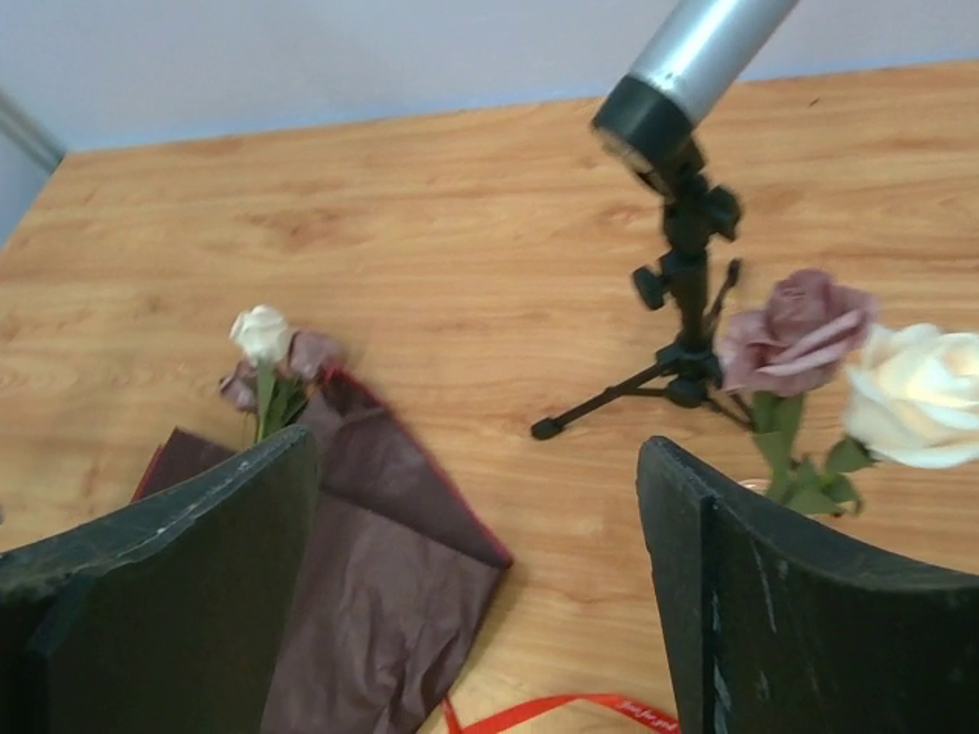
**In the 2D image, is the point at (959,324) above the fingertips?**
yes

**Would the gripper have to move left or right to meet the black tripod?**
right

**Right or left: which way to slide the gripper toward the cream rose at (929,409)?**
right

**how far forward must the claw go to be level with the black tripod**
0.135 m

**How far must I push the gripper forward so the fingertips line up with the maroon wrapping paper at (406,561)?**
0.079 m

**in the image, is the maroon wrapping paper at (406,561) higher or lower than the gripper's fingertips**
lower

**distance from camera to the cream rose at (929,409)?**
0.182 m

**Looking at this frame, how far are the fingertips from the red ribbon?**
0.275 m

